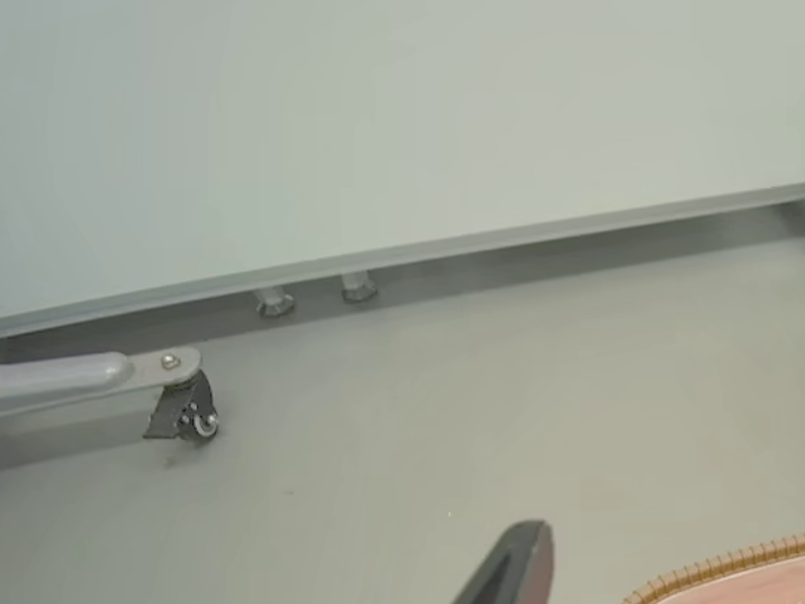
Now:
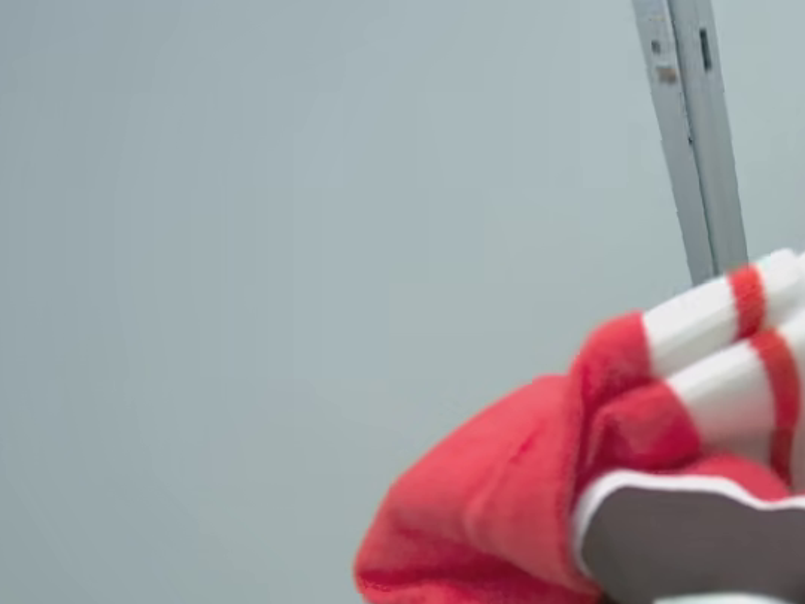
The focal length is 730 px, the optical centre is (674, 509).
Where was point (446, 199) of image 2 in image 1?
out of view
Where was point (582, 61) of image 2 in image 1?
out of view
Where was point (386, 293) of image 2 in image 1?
out of view
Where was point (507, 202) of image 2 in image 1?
out of view
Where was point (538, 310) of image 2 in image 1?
out of view
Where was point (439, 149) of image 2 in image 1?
out of view
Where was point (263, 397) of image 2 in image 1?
out of view
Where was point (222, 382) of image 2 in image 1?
out of view
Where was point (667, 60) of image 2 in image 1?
out of view
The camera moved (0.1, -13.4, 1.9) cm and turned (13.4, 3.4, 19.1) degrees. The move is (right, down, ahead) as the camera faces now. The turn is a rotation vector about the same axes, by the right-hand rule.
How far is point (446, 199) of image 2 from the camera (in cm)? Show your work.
Match in image 1: out of view, so can't triangulate
Depth ≈ 61.7 cm
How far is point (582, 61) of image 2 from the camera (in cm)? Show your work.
Match in image 1: out of view, so can't triangulate
Depth ≈ 62.6 cm
